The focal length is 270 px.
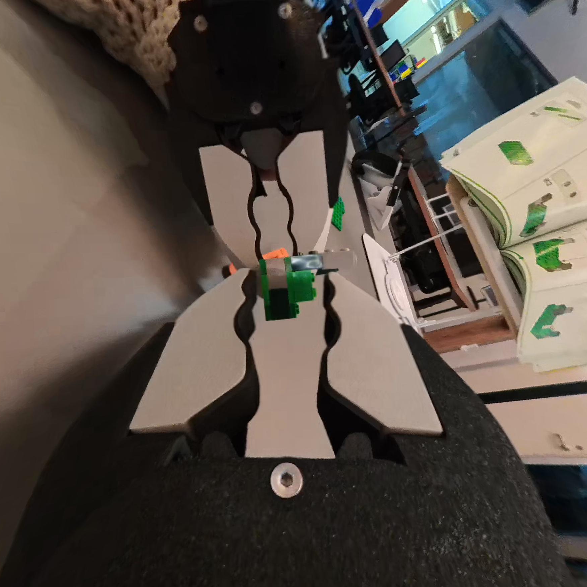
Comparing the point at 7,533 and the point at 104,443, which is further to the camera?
the point at 7,533

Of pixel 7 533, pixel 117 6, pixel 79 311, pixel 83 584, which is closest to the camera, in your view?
pixel 83 584

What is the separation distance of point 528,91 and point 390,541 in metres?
5.614

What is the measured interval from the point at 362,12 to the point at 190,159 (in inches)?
170.01

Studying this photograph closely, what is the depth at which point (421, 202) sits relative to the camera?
1776mm

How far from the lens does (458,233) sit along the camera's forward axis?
254.7 cm

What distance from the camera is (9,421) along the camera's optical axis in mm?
92

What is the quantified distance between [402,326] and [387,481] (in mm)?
53

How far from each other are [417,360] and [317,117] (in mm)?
130

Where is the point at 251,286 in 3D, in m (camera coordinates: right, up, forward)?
(-0.020, 0.003, 0.122)

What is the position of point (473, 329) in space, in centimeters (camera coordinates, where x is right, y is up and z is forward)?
(143.9, -29.1, 218.6)

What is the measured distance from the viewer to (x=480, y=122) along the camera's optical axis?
407.2 cm

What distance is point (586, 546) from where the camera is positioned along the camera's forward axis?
2.409 m

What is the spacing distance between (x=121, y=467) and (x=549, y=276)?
46.1 cm

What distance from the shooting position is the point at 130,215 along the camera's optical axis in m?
0.154

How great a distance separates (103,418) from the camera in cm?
6.2

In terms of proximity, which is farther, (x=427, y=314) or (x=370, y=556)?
(x=427, y=314)

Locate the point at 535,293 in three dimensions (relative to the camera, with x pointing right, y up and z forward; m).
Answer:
(0.306, 0.001, 0.347)

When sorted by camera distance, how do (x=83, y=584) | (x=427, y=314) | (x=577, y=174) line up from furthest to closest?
1. (x=427, y=314)
2. (x=577, y=174)
3. (x=83, y=584)

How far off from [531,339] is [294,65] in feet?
1.431

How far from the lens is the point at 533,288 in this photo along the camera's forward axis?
34.6 cm

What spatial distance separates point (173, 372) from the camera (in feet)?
0.243
